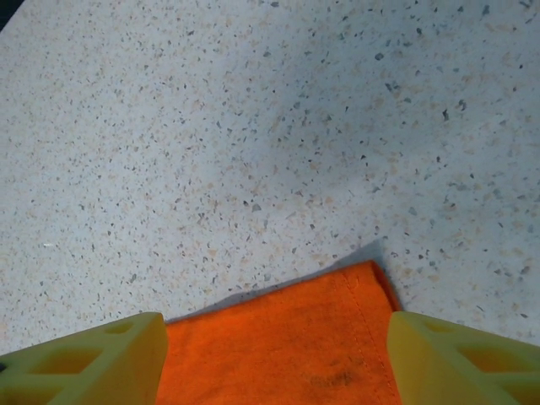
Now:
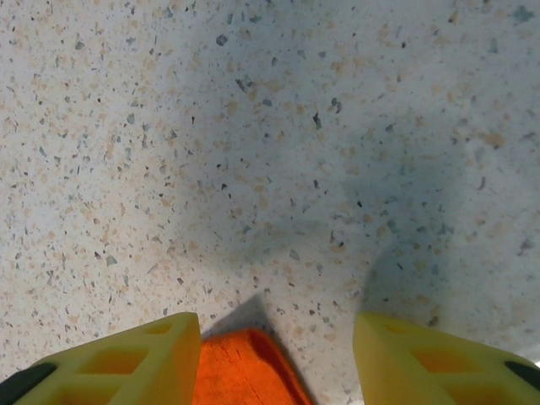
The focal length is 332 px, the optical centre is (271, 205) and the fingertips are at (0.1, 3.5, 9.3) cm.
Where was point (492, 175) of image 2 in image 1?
out of view
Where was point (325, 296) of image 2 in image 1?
[434, 244]
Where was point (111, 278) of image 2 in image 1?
[253, 221]
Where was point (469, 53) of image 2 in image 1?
out of view
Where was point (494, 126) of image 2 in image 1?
out of view
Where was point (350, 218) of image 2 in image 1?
[463, 186]
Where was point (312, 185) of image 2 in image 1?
[435, 160]
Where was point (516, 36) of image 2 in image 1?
out of view
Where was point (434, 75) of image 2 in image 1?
out of view
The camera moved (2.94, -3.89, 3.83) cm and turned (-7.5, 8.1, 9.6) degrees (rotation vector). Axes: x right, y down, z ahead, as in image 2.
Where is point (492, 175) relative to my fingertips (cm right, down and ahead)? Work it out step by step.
Same point in image 1: out of view, so can't triangulate
Depth ≈ 8.1 cm
Right of the camera = (x − centre x) × depth ÷ focal length = (492 − 271) × 8.1 ÷ 332 = 5.4 cm
Down from the camera = (y − centre y) × depth ÷ focal length = (175 − 205) × 8.1 ÷ 332 = -0.7 cm
Offset = (right, down, depth) − fingertips = (5.4, -0.7, 8.1) − (0.1, 3.5, 9.3) = (5.3, -4.2, -1.2) cm
Between the fingers? no
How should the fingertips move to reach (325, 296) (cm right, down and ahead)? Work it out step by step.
Same point in image 1: (434, 244)
Lens distortion: small
With the camera's turn undone = (434, 244) rotated by (7.5, -8.1, -9.6) degrees = (379, 177)
Disparity in y = 177 − 296 = -119 px
Pixels from centre = 177 − 205 = -28 px
Depth = (focal length × move down − pixels from centre × move ahead) ÷ disparity = (332 × (-3.89) − (-28) × 3.83) ÷ (-119) = (-1291.48 − (-107.24)) ÷ (-119) = -1184.24 ÷ (-119) = 10.0 cm
Right of the camera = (x − centre x) × depth ÷ focal length = (325 − 271) × 10.0 ÷ 332 = 1.6 cm
Down from the camera = (y − centre y) × depth ÷ focal length = (296 − 205) × 10.0 ÷ 332 = 2.7 cm
Offset = (right, down, depth) − fingertips = (1.6, 2.7, 10.0) − (0.1, 3.5, 9.3) = (1.5, -0.8, 0.7) cm
Between the fingers? maybe
